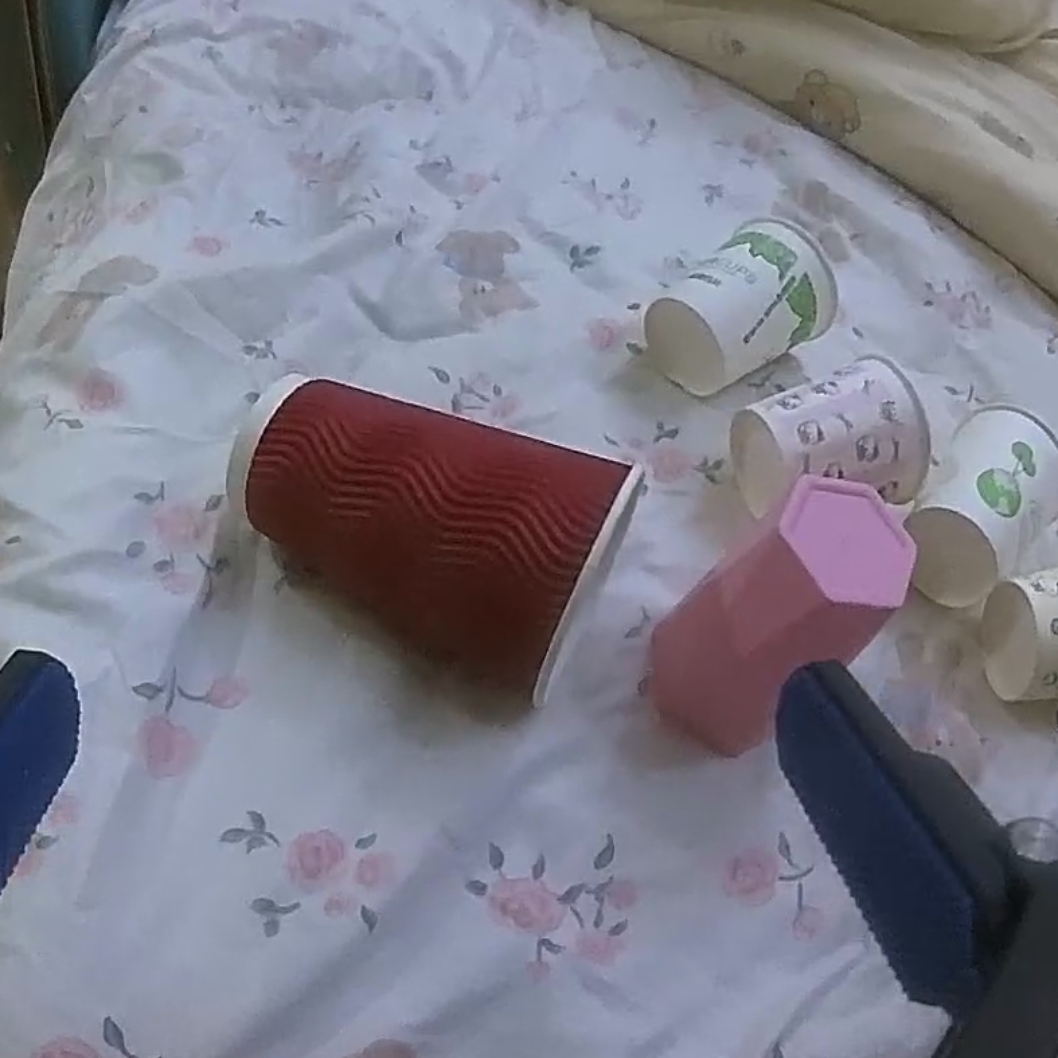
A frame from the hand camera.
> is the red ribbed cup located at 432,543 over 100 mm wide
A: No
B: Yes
A
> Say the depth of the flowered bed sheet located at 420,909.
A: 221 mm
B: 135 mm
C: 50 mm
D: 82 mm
A
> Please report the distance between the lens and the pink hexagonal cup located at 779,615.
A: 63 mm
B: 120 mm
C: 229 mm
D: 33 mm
C
